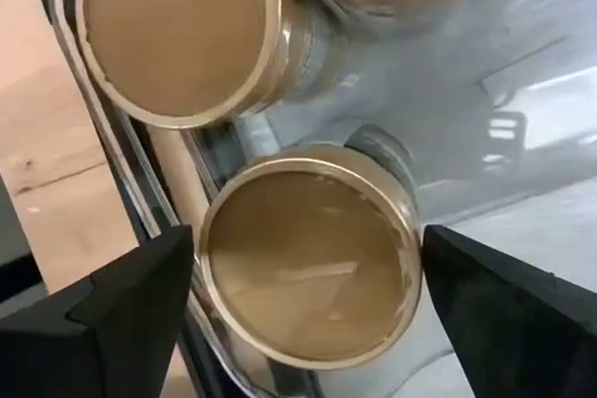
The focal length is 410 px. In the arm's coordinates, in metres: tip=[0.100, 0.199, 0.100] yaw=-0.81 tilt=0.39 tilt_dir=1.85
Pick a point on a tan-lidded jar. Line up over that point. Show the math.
Tan-lidded jar: pixel (310, 261)
Where the gripper would land: (312, 245)
Gap right in the picture ~ 0.001 m
Gap up in the picture ~ -0.002 m
Picture right, in the arm's axes = (cos(yaw), sin(yaw)) = (cos(-0.81), sin(-0.81)) = (0.689, -0.724)
Picture up, in the arm's axes = (-sin(yaw), cos(yaw)) = (0.724, 0.689)
Move = gap right * picture right + gap up * picture up = 0.001 * (0.689, -0.724) + (-0.002) * (0.724, 0.689) = (-0.001, -0.002) m
New position = tip + move = (0.100, 0.199) + (-0.001, -0.002) = (0.099, 0.197) m
Distance to move = sqrt((-0.001)**2 + (-0.002)**2) = 0.002 m
Lined up already (within 0.02 m)? 0.002 < 0.02, so yes
